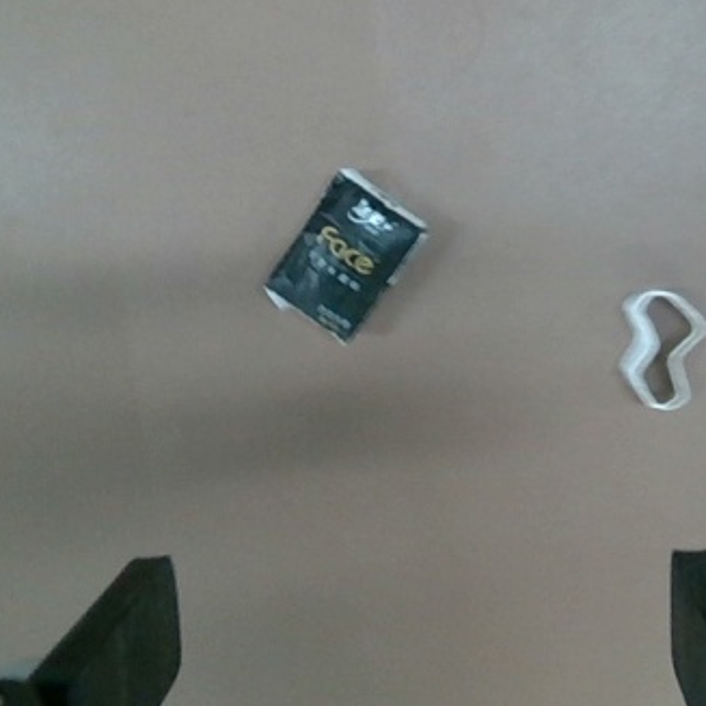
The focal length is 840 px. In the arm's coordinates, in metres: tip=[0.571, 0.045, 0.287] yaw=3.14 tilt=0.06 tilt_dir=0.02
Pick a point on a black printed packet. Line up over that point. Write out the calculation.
Black printed packet: at (357, 240)
Where the gripper would land: (486, 312)
Gap right in the image ~ -0.067 m
Gap up in the image ~ 0.041 m
Image right, in the arm's axes = (cos(yaw), sin(yaw)) = (cos(3.14), sin(3.14)) = (-1.000, 0.002)
Image up, in the arm's axes = (-sin(yaw), cos(yaw)) = (-0.002, -1.000)
Move = gap right * image right + gap up * image up = -0.067 * (-1.000, 0.002) + 0.041 * (-0.002, -1.000) = (0.067, -0.041) m
Target = tip + move = (0.571, 0.045) + (0.067, -0.041) = (0.638, 0.004) m
Length of the move = sqrt(0.067**2 + (-0.041)**2) = 0.079 m
Lined up before moving (within 0.02 m)? 0.079 >= 0.02, so no
